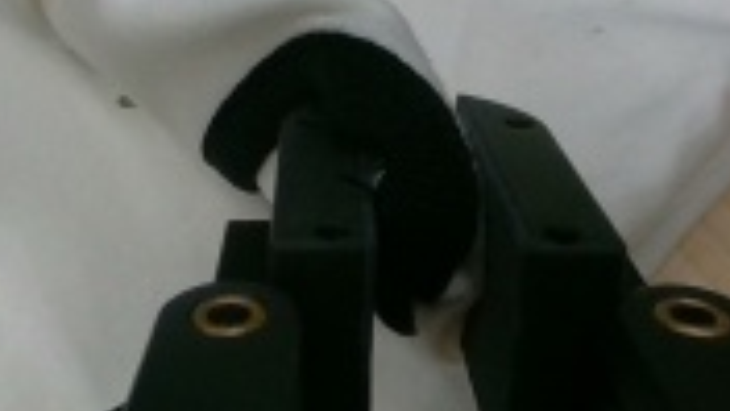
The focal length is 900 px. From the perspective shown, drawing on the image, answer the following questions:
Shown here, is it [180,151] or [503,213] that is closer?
[503,213]

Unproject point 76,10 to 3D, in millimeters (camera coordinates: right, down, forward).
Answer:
(-48, -32, 145)

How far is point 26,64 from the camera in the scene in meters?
0.173

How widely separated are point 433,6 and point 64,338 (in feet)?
0.290

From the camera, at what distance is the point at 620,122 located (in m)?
0.152

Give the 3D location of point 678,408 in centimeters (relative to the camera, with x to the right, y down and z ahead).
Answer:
(2.1, 1.3, 6.2)

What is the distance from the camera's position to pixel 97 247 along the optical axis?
15.4 cm

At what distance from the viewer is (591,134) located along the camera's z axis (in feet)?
0.491

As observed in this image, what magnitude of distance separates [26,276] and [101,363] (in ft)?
0.072

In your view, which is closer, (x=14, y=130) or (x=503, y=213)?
(x=503, y=213)

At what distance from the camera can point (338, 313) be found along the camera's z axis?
0.074m

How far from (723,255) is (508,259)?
0.299ft

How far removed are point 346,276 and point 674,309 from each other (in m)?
0.026

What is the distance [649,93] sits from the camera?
158 millimetres

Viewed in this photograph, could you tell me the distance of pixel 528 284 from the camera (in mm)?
75

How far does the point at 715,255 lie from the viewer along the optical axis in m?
0.156

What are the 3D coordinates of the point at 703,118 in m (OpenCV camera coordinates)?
(0.056, -0.015, 0.151)

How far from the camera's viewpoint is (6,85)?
172mm

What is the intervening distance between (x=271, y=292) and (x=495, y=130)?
0.111 feet
